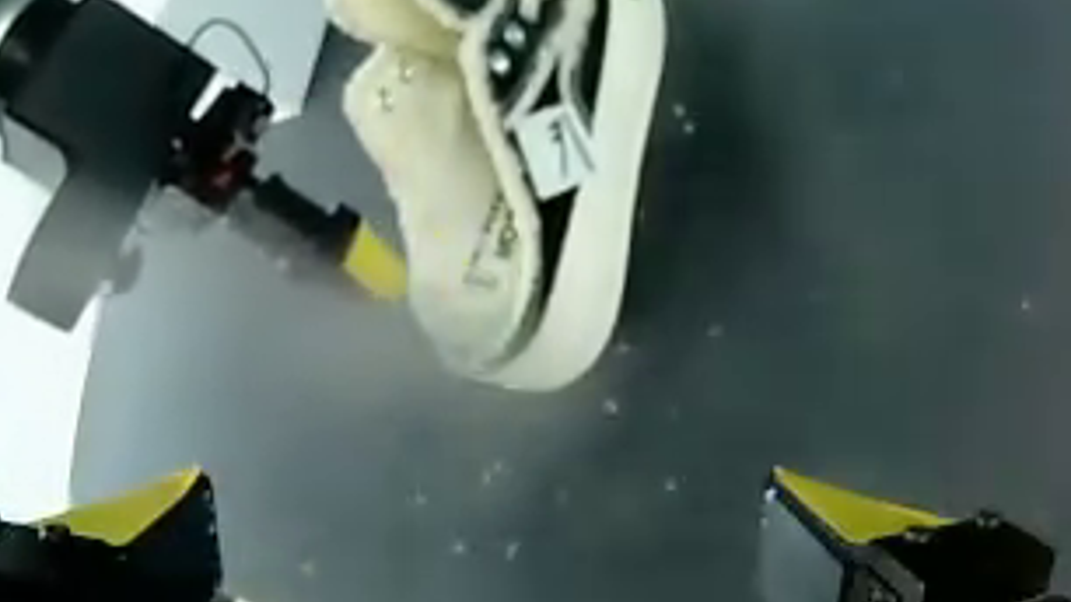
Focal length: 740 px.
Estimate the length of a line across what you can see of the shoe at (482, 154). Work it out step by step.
True size: about 12.2 cm
Edge pixels: (384, 175), (648, 119)
Size in the image = sqrt((648 - 384)^2 + (175 - 119)^2) = 270 px
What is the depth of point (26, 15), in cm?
22.2
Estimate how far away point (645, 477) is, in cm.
28.0
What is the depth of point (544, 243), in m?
0.298
